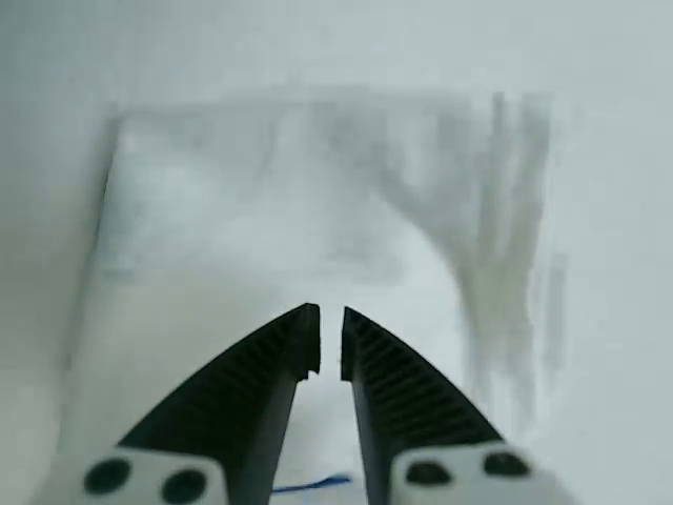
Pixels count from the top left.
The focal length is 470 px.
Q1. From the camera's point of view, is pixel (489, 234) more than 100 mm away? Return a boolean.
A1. true

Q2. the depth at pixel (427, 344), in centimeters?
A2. 22.5

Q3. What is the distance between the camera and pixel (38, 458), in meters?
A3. 0.195

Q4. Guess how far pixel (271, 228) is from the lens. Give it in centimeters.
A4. 22.0

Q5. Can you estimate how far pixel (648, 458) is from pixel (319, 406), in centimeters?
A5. 16.6

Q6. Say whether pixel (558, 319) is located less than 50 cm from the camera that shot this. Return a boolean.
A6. true

